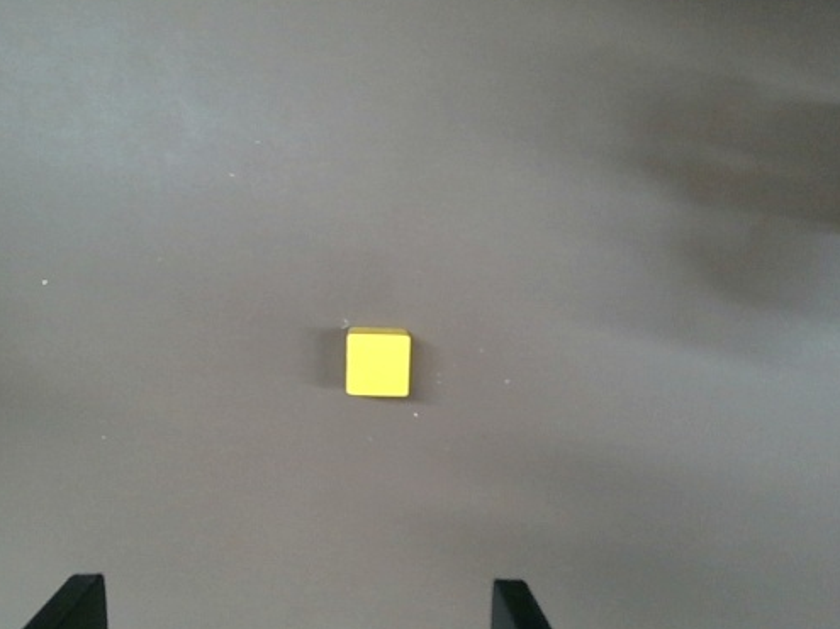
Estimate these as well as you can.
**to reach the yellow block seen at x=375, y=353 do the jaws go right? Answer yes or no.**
Yes.

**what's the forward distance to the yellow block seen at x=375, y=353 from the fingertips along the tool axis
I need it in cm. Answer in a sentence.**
Looking down the gripper's axis, the fingertips are behind the yellow block seen at x=375, y=353 by 36.0 cm.

